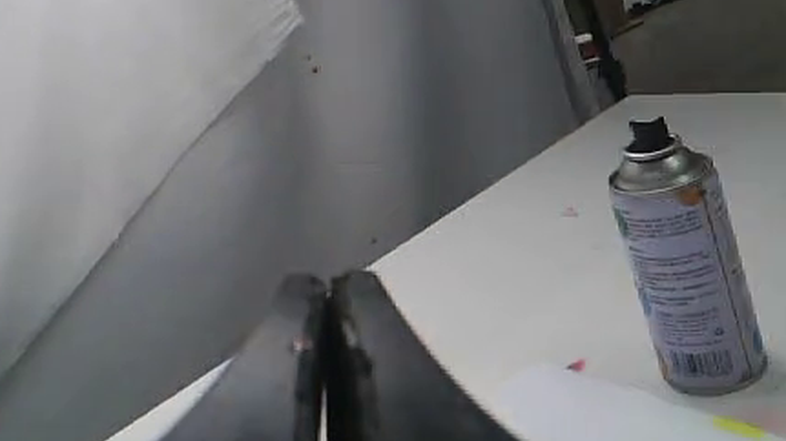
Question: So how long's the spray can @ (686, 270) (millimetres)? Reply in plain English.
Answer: End to end, the spray can @ (686, 270) spans about 165 millimetres.

